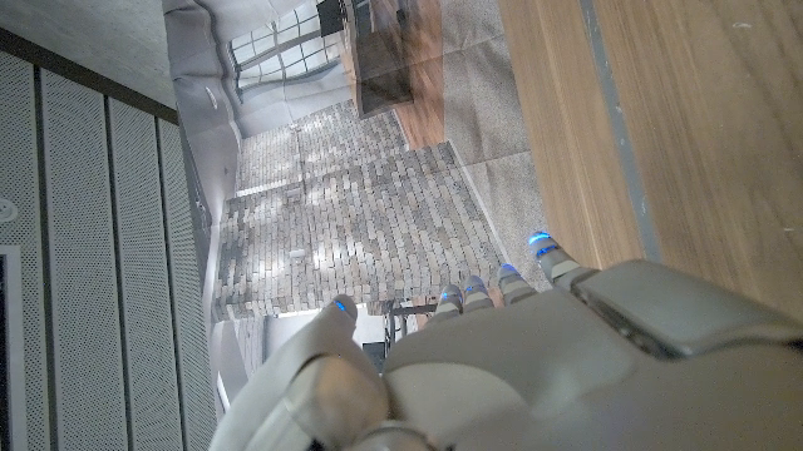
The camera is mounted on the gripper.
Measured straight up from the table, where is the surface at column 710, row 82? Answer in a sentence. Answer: Relative to the table, the height of the surface at column 710, row 82 is 0.0 centimetres.
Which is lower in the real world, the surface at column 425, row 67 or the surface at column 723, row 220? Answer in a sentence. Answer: The one that's lower is the surface at column 723, row 220.
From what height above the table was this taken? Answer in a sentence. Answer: The camera is 12.7 centimetres above the table.
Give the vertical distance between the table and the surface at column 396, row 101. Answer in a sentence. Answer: Measured up from the table, the surface at column 396, row 101 is at 22.3 centimetres.
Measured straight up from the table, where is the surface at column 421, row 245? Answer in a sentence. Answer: Measured up from the table, the surface at column 421, row 245 is at 22.6 centimetres.
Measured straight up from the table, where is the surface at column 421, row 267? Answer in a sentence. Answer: The surface at column 421, row 267 is 23.4 centimetres above the table.
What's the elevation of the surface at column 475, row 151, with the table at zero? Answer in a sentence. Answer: Relative to the table, the height of the surface at column 475, row 151 is 9.0 centimetres.
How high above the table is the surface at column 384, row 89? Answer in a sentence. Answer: The surface at column 384, row 89 is 24.5 centimetres above the table.
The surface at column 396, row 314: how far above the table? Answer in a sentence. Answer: Relative to the table, the height of the surface at column 396, row 314 is 30.3 centimetres.
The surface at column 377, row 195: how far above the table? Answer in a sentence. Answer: Measured up from the table, the surface at column 377, row 195 is at 29.9 centimetres.
